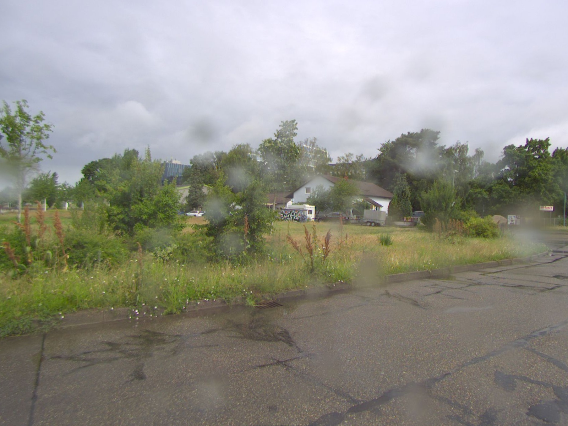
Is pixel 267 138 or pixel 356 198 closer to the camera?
pixel 267 138

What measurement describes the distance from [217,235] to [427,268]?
5.79 meters

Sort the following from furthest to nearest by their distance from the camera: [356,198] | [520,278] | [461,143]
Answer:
[461,143] > [356,198] > [520,278]

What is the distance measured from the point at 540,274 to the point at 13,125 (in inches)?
780

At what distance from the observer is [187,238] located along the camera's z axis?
27.1ft

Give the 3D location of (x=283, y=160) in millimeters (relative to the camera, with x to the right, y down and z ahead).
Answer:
(-45, -2581, 17890)

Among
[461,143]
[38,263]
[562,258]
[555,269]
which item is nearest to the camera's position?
[38,263]

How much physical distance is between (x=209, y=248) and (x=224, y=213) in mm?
955

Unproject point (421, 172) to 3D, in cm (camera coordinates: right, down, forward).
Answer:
(2853, -801, 7258)

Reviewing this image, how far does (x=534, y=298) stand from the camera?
6595 millimetres

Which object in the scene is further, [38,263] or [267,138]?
[267,138]

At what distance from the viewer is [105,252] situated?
22.5 ft

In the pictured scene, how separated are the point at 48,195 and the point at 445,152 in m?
78.6

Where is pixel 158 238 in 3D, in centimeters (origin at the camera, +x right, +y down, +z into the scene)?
(-298, 57, 830)

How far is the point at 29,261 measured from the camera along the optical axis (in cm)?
607

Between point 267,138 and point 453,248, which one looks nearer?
point 453,248

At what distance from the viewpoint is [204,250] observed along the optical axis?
336 inches

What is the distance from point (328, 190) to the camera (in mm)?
55220

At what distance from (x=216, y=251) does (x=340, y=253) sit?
3.61 metres

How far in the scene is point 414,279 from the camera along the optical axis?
8.58 meters

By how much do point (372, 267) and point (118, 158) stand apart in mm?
35464

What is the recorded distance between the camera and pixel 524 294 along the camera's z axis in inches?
271

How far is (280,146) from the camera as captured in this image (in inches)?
670
